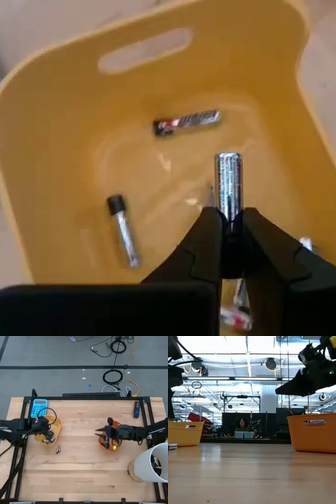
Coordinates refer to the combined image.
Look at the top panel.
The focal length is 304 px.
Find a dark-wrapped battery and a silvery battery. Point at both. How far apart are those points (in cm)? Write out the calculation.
Dark-wrapped battery: at (187, 122), depth ~ 19.1 cm
Silvery battery: at (227, 185), depth ~ 9.1 cm
Difference across the image ~ 3.9 cm
Depth difference = 19.1 - 9.1 = 10.0 cm
Total distance = sqrt(difference across the image**2 + depth difference**2) = sqrt(3.9**2 + 10.0**2) = 10.7 cm
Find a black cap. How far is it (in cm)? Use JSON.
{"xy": [117, 204], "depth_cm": 17.4}
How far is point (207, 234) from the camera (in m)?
0.082
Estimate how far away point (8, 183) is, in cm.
11.3
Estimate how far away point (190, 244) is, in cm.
7.6
